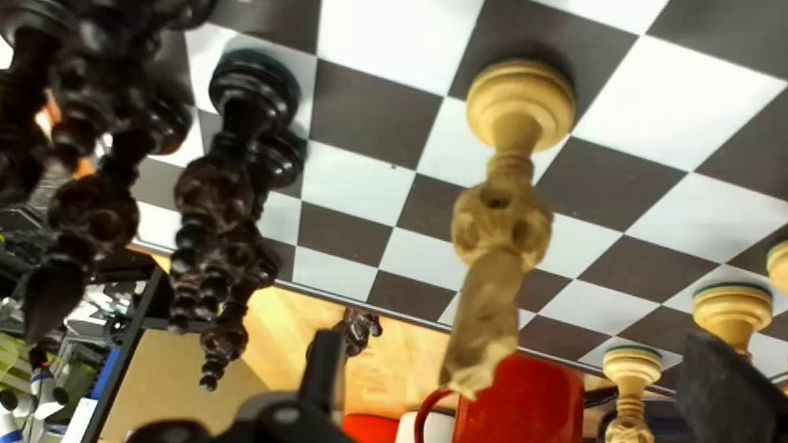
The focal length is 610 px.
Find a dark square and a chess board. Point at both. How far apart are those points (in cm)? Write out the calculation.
Dark square: at (375, 114), depth ≈ 19.1 cm
Chess board: at (750, 81), depth ≈ 15.4 cm
Offset across the image ≈ 9.6 cm
Depth offset = 19.1 − 15.4 = 3.7 cm
Straight-line distance = √(offset across the image² + depth offset²) = √(9.6² + 3.7²) = 10.3 cm
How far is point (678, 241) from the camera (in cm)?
21.8
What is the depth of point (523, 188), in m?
0.152
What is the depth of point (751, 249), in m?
0.214
